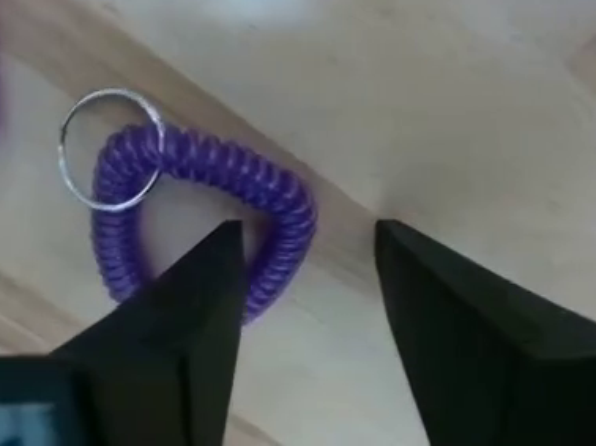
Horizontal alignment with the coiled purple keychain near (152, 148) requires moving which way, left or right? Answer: I'd say left.
